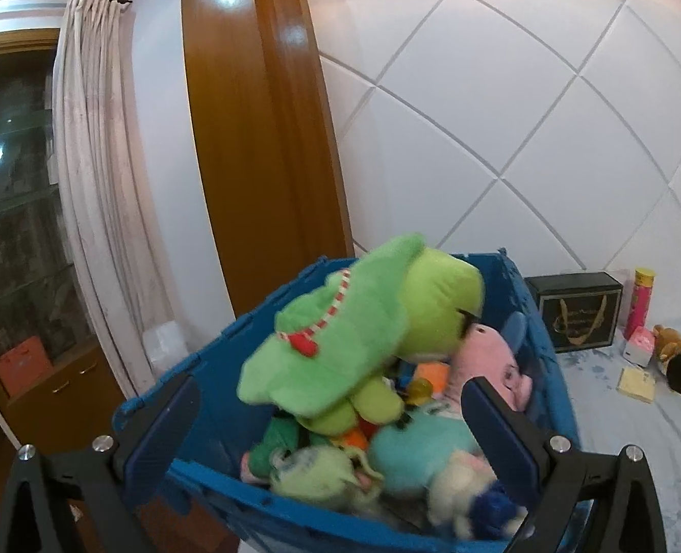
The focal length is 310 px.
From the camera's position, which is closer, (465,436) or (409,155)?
(465,436)

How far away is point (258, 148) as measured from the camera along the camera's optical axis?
785 mm

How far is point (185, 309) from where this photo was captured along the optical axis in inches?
54.23

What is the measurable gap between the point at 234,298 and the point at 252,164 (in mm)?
443

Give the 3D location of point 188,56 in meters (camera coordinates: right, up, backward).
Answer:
(-0.483, 0.725, -0.745)

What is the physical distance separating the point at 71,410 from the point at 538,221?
1.847 metres

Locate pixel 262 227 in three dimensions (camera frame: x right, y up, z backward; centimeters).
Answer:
(-21.9, 14.1, -86.4)

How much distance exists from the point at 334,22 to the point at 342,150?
42.8 cm

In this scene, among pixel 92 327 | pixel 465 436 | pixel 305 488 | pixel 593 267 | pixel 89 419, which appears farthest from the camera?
pixel 92 327

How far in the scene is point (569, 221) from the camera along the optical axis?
69.1 centimetres

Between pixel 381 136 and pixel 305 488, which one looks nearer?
pixel 305 488

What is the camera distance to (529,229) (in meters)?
0.746

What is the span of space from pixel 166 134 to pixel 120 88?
16.71 inches

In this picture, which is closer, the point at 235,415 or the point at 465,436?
the point at 465,436

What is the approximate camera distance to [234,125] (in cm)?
78.3

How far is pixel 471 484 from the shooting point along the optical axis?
0.177 metres

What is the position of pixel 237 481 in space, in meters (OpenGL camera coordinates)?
(-0.073, -0.148, -0.182)

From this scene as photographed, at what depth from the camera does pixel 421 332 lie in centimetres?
21.4

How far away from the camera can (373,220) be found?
0.904 metres

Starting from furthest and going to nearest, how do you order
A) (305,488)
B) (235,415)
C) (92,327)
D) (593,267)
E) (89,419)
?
(92,327) > (89,419) > (593,267) > (235,415) > (305,488)

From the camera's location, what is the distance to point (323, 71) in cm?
79.1

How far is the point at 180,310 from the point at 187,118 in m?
0.900

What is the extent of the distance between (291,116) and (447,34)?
50.2cm
